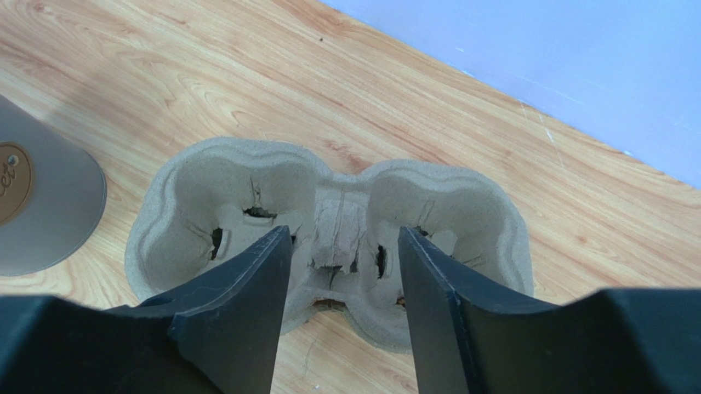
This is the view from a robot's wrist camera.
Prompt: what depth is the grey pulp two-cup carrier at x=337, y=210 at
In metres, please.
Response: 0.198 metres.

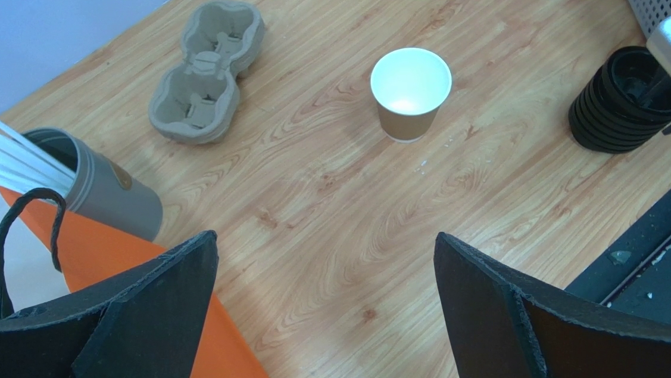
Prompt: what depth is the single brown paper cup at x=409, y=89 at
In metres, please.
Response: 0.444 metres.

